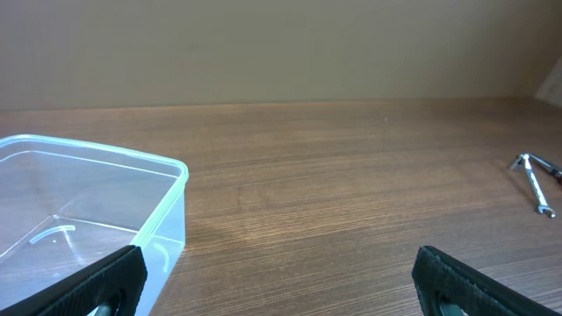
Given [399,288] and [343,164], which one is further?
[343,164]

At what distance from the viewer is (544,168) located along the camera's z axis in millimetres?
496

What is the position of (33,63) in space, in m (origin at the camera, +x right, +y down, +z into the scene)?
(-0.429, -0.165, 0.488)

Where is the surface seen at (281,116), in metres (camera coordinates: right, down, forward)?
(-0.001, -0.088, 0.587)

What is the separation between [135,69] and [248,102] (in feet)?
0.749

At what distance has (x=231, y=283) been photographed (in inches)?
10.62

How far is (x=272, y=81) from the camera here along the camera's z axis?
2.049ft

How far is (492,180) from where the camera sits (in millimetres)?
459

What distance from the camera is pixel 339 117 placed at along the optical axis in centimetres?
61.4

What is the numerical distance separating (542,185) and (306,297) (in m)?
0.455

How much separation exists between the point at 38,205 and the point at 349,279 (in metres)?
0.342

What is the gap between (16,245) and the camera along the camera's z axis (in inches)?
11.12

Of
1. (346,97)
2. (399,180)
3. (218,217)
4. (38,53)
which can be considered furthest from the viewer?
(346,97)

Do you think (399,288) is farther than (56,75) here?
No

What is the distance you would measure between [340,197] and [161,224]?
0.246m

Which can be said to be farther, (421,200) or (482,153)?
(482,153)

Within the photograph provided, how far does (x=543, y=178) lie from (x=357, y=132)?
1.047ft

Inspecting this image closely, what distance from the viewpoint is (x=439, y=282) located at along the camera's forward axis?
80mm

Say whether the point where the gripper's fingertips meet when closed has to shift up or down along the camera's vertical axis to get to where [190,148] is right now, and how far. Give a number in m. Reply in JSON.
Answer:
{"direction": "up", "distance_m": 0.050}

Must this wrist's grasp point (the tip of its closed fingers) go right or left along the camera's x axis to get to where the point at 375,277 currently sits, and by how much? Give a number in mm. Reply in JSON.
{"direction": "right", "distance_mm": 96}

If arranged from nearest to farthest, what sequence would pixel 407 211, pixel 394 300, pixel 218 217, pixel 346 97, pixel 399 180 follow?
pixel 394 300 < pixel 218 217 < pixel 407 211 < pixel 399 180 < pixel 346 97

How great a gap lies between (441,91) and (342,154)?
47.5cm

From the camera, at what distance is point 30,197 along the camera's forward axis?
29.6 centimetres

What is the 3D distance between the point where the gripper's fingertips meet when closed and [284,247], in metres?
0.225

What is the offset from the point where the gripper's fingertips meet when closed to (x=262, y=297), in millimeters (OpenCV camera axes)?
(-17, 93, 166)

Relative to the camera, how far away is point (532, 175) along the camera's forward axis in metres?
0.441

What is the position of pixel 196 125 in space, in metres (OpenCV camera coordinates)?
(-0.158, -0.062, 0.525)
